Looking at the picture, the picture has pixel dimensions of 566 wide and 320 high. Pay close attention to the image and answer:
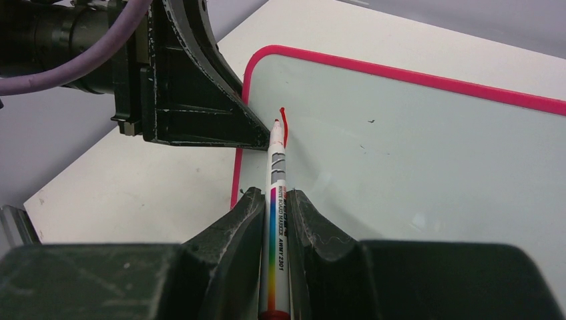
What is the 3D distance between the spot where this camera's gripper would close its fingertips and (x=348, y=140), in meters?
0.059

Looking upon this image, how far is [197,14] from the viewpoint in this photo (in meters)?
0.189

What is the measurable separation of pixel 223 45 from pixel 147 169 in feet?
1.015

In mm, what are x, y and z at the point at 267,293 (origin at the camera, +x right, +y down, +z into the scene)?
(-4, 44, 93)

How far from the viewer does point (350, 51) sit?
0.518 meters

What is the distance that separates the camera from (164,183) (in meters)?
0.448

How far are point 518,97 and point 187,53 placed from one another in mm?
170

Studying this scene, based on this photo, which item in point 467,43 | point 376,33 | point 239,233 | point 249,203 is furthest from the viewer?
point 376,33

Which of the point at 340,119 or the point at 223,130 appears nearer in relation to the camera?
the point at 340,119

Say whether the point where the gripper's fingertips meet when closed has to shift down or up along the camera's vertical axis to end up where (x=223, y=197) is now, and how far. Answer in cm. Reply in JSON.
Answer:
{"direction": "down", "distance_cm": 3.6}

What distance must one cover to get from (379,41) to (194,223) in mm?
437

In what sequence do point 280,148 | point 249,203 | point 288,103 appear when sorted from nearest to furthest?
point 249,203 < point 280,148 < point 288,103

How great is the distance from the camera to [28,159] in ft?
1.606

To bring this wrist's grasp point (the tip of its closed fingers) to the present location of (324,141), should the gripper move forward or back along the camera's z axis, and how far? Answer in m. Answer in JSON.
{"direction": "forward", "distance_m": 0.034}

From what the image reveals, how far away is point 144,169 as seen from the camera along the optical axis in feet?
1.549

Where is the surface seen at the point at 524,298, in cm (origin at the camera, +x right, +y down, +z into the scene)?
(2.4, 1.4, 2.9)

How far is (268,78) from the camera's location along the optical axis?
195mm

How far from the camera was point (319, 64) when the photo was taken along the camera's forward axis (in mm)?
174

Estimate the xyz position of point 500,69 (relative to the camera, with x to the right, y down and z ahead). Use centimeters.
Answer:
(32.6, -13.4, 42.4)

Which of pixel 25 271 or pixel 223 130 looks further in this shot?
pixel 223 130

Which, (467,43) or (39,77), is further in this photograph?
(467,43)

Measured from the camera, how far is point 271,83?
0.195 m

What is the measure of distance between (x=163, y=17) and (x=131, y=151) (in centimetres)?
38.9

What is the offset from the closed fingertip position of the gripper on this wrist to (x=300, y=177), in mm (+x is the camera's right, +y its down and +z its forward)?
(16, -6, 52)

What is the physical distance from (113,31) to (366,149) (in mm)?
138

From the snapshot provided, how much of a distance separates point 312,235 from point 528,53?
0.531 meters

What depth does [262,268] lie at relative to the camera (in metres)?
0.102
